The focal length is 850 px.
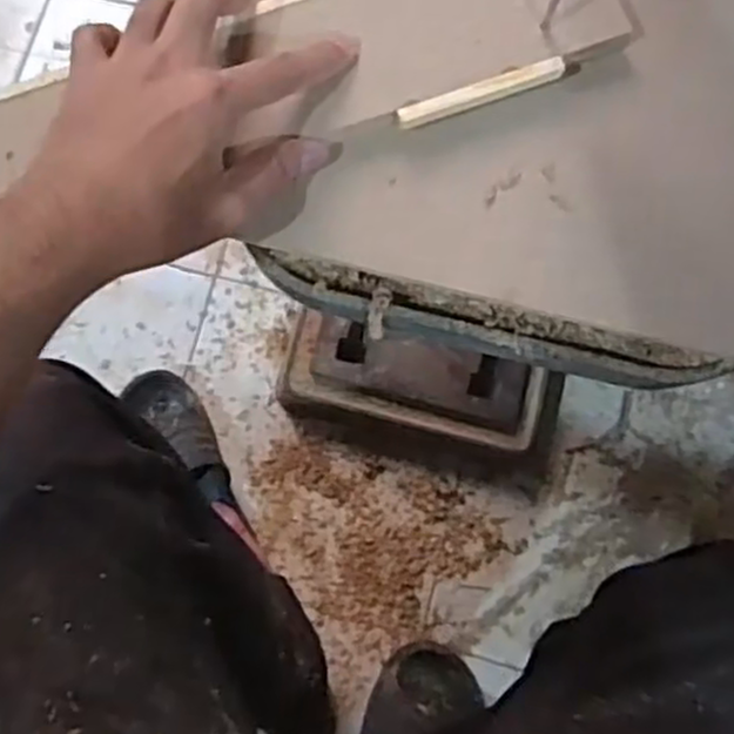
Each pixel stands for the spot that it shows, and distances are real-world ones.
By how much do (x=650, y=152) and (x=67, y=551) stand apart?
0.348 metres

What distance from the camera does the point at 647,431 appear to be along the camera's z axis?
901mm

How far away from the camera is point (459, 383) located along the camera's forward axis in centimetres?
85.5

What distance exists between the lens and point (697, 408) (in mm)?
907

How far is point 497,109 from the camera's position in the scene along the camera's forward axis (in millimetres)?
382

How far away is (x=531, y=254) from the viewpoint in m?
0.377

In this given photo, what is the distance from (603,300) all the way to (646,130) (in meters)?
0.077

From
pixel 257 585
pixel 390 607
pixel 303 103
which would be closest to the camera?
pixel 303 103

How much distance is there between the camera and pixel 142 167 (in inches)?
12.13

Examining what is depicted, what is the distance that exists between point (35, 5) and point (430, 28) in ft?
2.566

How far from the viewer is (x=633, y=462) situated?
0.896 meters

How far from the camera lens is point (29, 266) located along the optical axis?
288 mm

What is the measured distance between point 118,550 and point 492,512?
49.3 cm

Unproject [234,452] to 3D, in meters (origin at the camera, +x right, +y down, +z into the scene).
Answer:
(-0.139, 0.088, 0.880)

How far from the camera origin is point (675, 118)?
382 millimetres

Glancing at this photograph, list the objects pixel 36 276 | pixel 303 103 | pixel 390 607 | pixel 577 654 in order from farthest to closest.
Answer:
pixel 390 607, pixel 577 654, pixel 303 103, pixel 36 276

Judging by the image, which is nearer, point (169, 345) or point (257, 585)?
point (257, 585)

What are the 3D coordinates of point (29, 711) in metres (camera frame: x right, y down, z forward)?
(-0.171, 0.174, 0.425)

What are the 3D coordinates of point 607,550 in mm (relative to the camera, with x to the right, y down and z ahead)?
(229, 176, 878)

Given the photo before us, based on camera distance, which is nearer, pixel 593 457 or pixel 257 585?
pixel 257 585

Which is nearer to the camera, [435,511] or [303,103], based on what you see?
[303,103]

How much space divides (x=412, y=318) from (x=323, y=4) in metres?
0.149

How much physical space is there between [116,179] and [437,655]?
2.069 ft
